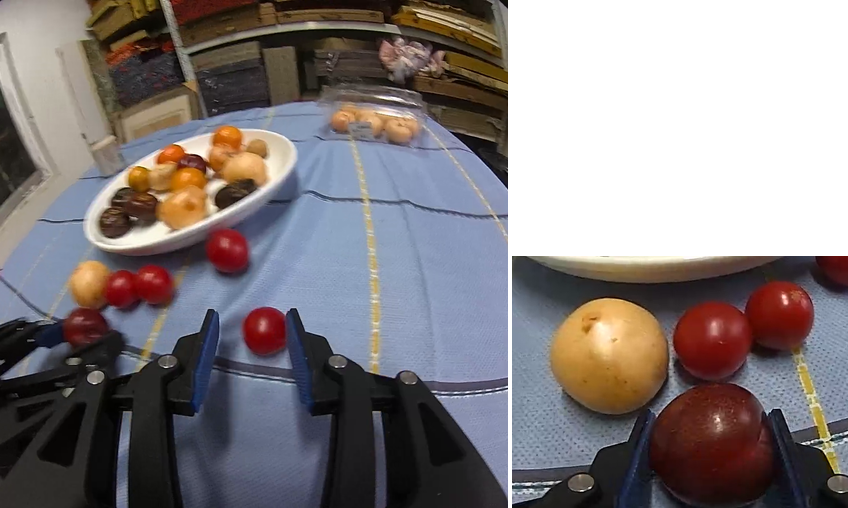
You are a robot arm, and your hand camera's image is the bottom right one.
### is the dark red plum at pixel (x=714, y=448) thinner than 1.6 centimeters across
No

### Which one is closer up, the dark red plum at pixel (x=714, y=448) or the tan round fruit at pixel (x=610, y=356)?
That would be the dark red plum.

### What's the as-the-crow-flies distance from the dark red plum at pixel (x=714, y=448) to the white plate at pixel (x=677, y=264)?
Roughly 7.6 centimeters in a straight line.

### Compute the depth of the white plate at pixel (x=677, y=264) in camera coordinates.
13.6 centimeters.

